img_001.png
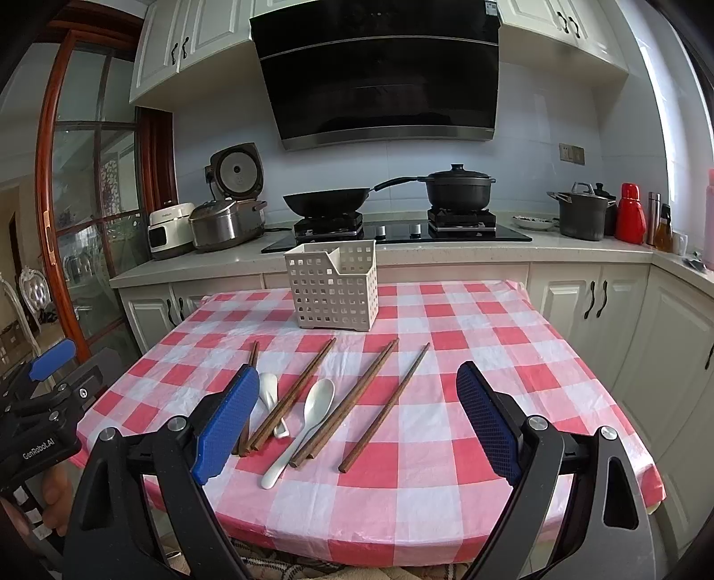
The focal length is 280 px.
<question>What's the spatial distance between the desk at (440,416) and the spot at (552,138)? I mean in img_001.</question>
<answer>141.4 centimeters</answer>
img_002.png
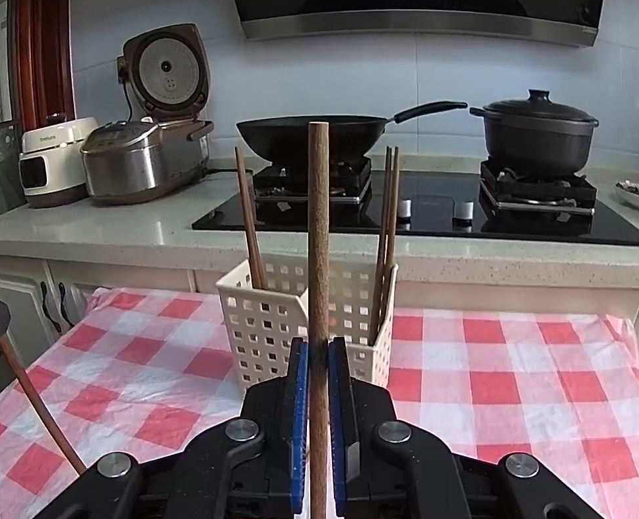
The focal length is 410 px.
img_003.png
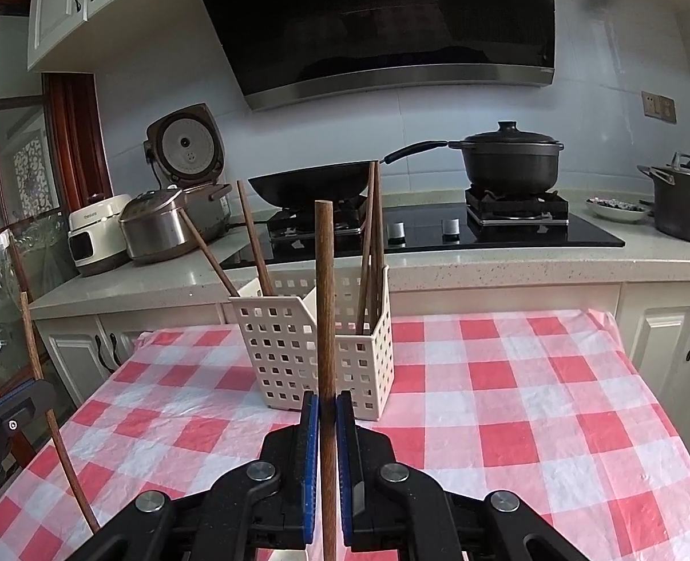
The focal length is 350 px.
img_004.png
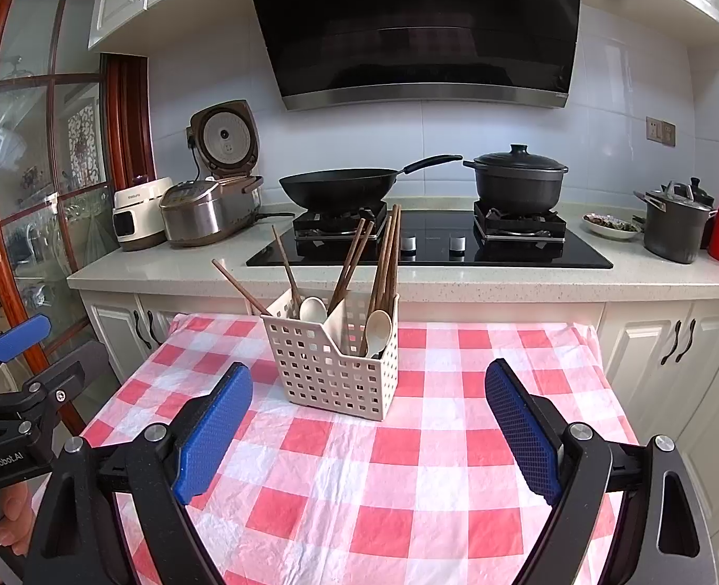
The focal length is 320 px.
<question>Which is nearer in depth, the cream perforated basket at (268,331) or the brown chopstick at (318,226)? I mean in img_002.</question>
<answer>The brown chopstick</answer>
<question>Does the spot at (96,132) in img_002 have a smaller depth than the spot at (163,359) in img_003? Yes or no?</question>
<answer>No</answer>
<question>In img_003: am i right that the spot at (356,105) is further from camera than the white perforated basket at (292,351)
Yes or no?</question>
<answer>Yes</answer>
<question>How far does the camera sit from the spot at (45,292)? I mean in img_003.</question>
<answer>112.6 centimeters</answer>
